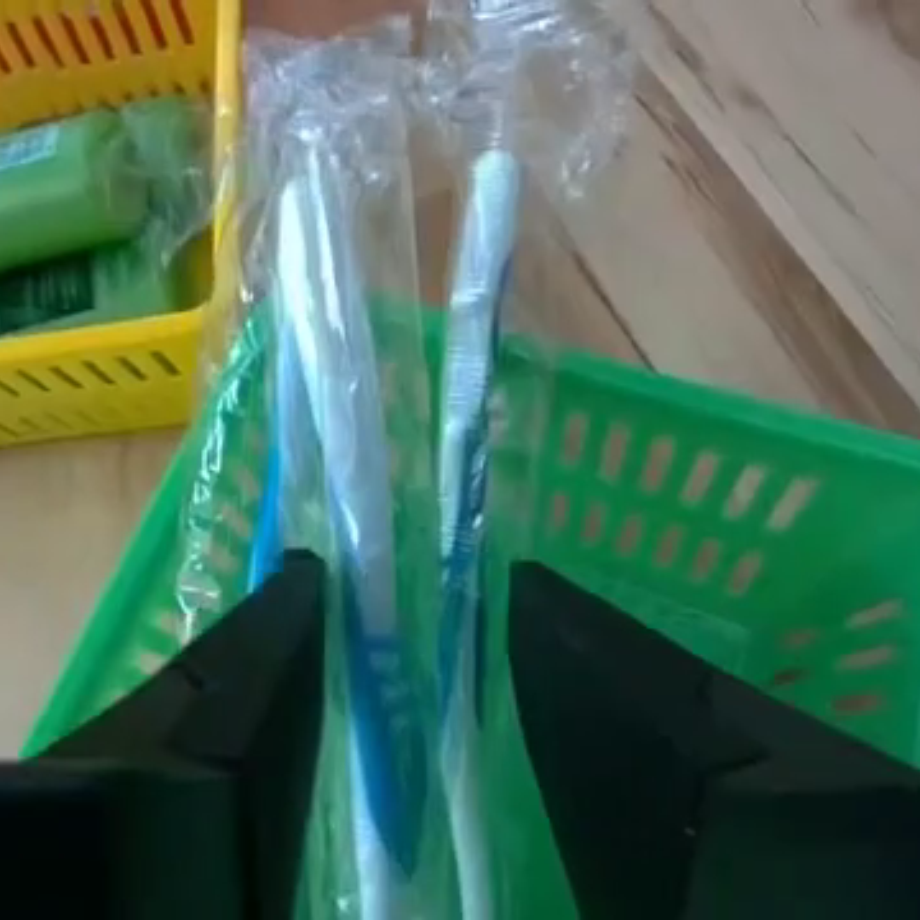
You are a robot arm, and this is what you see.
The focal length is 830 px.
I'm aiming for the green basket at (729, 553): left or right from here? right
Tell me the along-axis distance from the gripper's tips to the green basket at (729, 553). In centimetres, please. Just the number. 3.8
